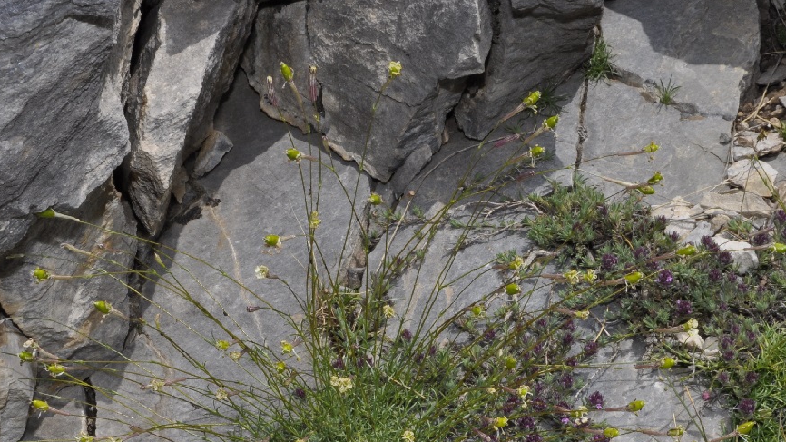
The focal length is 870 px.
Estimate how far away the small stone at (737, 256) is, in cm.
413.7
